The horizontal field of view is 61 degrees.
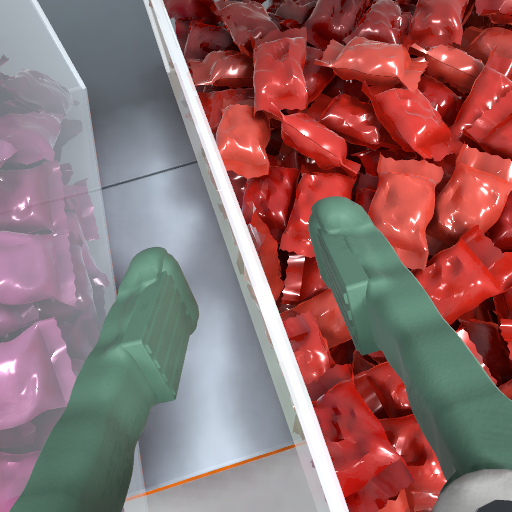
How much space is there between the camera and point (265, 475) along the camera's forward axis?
1.774 ft

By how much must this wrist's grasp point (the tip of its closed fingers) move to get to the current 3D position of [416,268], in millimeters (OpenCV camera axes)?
(66, 2, 38)

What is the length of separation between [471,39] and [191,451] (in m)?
0.263

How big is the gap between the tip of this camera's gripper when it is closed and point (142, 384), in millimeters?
48

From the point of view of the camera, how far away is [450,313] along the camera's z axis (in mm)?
169

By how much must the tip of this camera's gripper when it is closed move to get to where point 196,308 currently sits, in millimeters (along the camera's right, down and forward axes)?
(-17, 13, 2)

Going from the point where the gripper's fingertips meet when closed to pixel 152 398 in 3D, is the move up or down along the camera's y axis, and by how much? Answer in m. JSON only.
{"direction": "down", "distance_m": 0.032}

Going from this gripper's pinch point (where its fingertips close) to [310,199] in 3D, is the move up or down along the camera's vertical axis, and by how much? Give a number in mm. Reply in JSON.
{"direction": "up", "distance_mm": 28}

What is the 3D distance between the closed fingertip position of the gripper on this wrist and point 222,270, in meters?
0.124

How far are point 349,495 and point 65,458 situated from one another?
3.82 inches

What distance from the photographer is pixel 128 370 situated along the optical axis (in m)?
0.101

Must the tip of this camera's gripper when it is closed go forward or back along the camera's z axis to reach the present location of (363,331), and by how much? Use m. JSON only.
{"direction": "back", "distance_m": 0.034}

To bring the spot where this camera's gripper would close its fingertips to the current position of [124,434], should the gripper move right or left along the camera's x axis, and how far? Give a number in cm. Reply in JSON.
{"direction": "left", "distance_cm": 2.7}

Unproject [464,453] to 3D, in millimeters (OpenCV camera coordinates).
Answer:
(29, 28, 61)

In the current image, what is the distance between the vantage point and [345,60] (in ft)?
0.679

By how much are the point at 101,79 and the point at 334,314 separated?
25.8 cm

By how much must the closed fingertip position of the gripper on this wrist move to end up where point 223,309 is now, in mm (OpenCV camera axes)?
(-17, 27, 113)

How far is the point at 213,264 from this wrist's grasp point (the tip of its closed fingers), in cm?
12.6

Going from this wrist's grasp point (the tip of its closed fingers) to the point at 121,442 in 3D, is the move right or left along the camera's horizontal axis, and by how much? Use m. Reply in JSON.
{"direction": "left", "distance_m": 0.027}

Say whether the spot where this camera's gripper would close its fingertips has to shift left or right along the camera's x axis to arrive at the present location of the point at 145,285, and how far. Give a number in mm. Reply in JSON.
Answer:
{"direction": "left", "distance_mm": 29}
